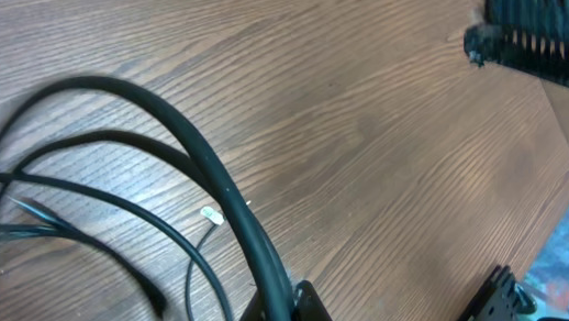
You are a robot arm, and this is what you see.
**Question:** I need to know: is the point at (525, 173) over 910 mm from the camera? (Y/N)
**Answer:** N.

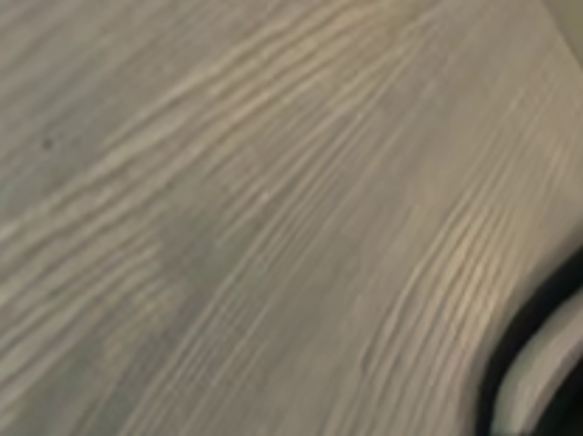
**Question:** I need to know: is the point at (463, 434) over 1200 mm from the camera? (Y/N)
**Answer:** N.

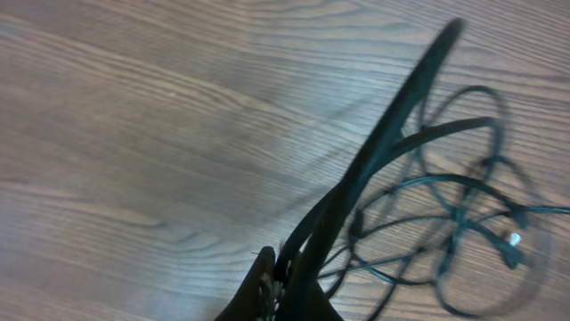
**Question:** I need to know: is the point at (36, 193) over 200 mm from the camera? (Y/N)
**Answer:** Y.

